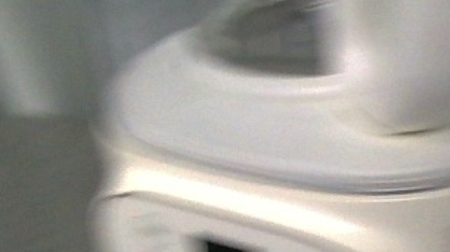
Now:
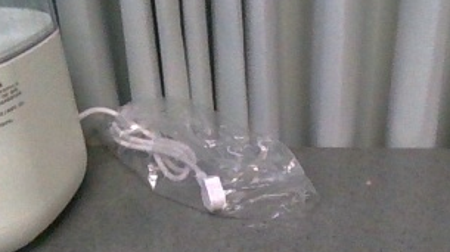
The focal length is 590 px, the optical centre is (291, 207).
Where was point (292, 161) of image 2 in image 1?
out of view
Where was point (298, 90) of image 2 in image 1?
out of view
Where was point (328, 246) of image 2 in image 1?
out of view
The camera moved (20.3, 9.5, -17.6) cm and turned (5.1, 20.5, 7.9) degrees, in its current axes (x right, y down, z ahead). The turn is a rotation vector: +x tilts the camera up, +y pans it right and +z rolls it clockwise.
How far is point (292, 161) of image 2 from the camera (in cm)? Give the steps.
Same point in image 1: out of view, so can't triangulate
Estimated depth ~ 56.9 cm
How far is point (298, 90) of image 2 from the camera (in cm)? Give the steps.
Same point in image 1: out of view, so can't triangulate
Estimated depth ~ 68.2 cm
